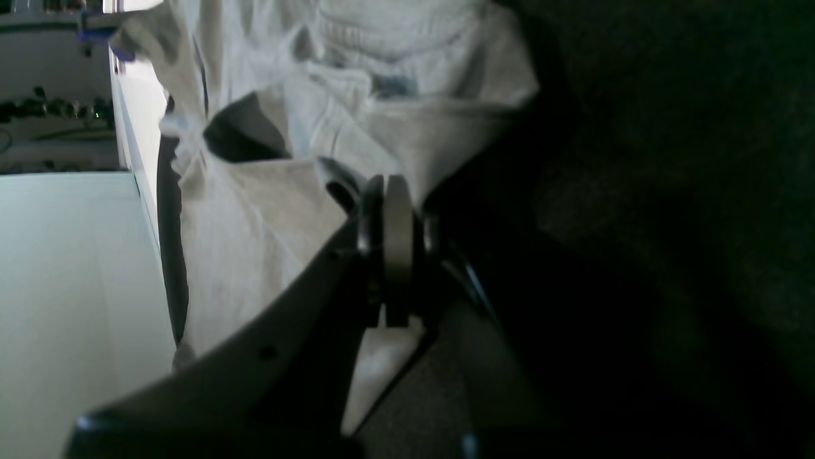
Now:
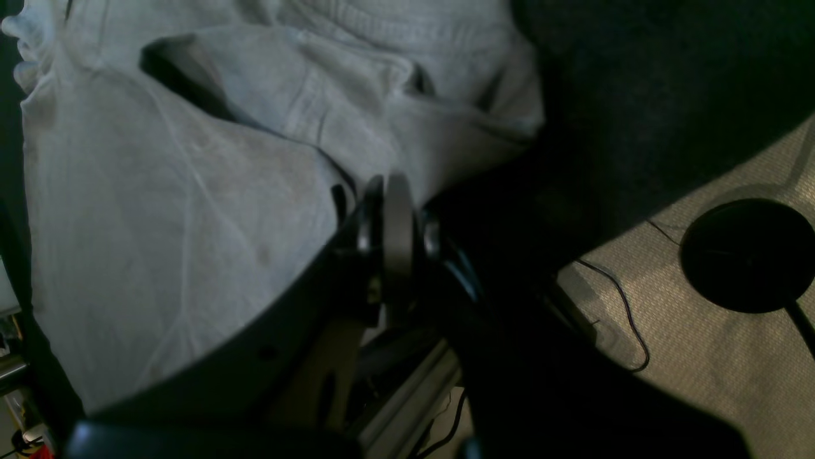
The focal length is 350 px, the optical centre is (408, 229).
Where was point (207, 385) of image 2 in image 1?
on the gripper
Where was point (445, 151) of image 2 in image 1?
moved
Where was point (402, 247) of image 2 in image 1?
moved
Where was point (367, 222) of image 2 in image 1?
on the gripper
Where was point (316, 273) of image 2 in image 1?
on the gripper
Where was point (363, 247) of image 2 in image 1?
on the gripper
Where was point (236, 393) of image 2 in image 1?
on the gripper
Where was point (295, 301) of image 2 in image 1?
on the gripper
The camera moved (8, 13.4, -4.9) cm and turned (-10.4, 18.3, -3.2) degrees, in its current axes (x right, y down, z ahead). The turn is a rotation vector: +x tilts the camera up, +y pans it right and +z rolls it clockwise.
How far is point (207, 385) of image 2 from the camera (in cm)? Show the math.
Same point in image 1: it moves with the camera, so can't triangulate
Depth by eye ≈ 5.1 cm
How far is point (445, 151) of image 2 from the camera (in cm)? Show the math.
Same point in image 1: it moved, so can't triangulate
Depth by eye ≈ 10.4 cm
